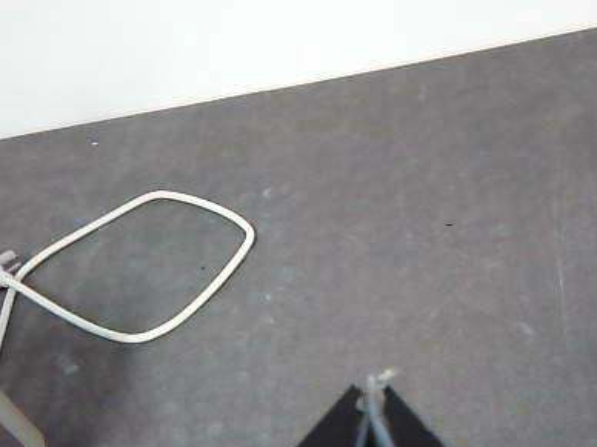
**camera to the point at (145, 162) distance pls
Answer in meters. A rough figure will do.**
Roughly 0.77m.

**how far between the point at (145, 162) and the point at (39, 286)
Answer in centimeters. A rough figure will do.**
Somewhere around 18cm.

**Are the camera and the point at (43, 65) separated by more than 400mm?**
Yep

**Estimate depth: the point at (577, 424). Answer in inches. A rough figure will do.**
Somewhere near 17in.

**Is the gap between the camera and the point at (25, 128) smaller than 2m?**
Yep

